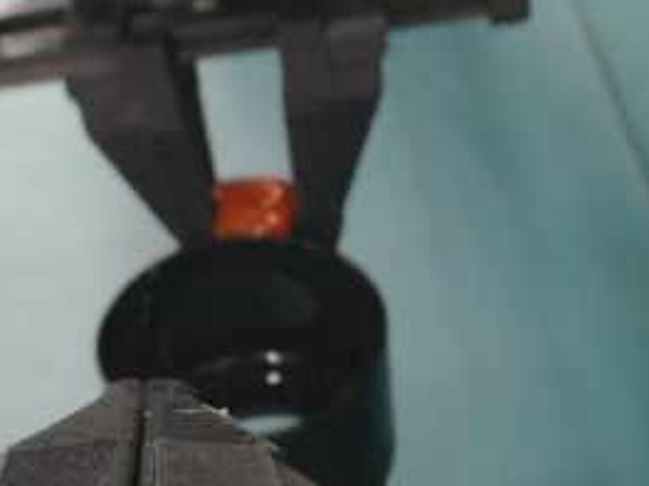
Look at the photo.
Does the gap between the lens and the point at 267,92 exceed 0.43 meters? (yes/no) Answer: yes
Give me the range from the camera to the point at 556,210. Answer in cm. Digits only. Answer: 55.0
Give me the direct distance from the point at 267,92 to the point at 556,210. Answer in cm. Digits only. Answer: 13.7
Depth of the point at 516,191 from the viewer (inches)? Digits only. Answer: 22.1
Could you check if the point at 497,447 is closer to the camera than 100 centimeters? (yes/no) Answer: yes
